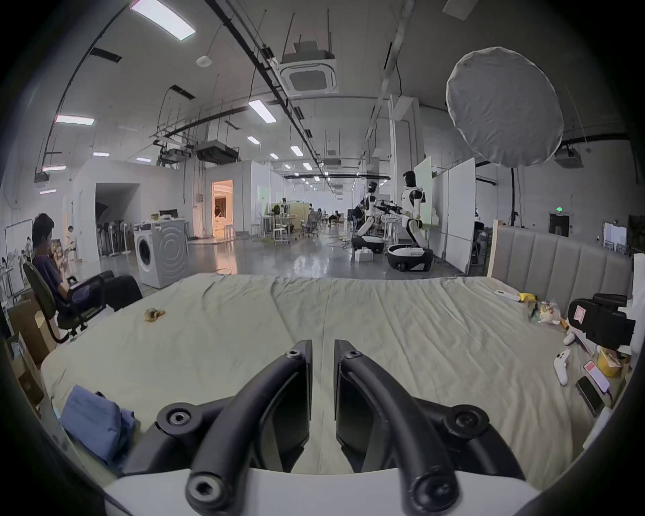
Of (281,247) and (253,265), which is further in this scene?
(281,247)

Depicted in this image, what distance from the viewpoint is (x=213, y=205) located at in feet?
20.960

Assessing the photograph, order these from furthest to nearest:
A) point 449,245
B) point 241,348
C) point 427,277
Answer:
point 449,245 > point 427,277 > point 241,348

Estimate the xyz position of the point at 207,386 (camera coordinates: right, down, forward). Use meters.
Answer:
(-0.244, 0.272, 0.300)

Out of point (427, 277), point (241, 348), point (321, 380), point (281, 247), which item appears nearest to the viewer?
point (321, 380)

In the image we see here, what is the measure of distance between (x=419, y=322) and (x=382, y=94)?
5851mm

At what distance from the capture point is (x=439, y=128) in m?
5.118

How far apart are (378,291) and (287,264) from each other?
106.43 inches

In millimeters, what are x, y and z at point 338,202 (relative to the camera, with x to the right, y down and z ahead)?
(603, -2179, 7116)

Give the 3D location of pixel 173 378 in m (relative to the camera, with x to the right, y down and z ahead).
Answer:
(-0.340, 0.274, 0.292)

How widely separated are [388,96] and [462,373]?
7.128 meters

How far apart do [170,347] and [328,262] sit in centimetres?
315.4

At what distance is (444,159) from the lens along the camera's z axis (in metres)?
5.683

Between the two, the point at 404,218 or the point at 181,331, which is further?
the point at 404,218

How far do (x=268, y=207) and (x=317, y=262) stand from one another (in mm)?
4626

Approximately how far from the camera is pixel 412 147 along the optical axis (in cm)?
504.1

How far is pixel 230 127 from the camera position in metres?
5.563

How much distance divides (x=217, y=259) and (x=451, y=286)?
13.553 feet

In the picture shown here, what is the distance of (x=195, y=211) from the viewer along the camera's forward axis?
20.031 feet

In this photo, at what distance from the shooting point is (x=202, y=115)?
4336 mm

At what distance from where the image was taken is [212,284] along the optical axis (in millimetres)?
884

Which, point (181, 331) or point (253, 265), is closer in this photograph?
point (181, 331)

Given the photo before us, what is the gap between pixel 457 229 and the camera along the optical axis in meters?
2.621
